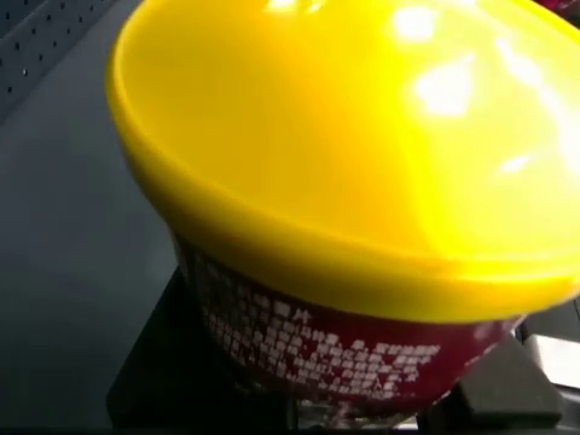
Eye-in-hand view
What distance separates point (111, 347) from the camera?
22.2 cm.

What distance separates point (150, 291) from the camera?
24.7 cm.

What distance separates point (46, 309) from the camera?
22.8 cm.

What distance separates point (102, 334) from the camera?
22.5 cm.

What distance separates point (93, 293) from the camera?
24.0 cm.

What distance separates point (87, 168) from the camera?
30.3 cm.

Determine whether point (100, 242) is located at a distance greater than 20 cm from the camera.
Yes.

